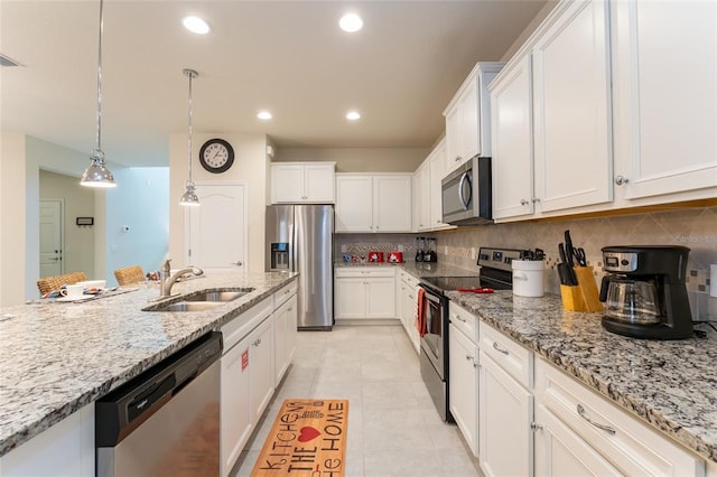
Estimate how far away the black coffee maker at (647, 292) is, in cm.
100.1
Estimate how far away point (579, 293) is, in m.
1.413
